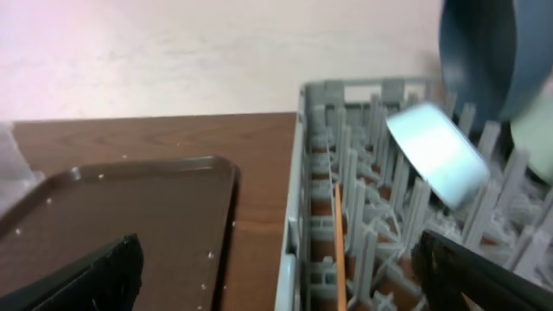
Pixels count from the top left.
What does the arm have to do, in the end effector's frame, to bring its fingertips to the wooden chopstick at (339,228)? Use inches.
Using the gripper's own axes, the move from the fingertips to the wooden chopstick at (339,228) is 2.6 in to the right, 4.7 in down and 6.4 in forward.

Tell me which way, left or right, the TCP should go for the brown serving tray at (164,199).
I'm going with left.

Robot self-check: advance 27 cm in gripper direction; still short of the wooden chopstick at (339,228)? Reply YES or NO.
NO.

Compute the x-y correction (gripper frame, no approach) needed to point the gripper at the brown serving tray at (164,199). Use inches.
You'd move 6.1 in to the left and 5.9 in down.

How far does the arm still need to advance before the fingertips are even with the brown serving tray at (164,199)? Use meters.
Around 0.258 m forward.

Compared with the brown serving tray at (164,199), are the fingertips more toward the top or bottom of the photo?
The fingertips are closer to the bottom edge than the brown serving tray at (164,199).

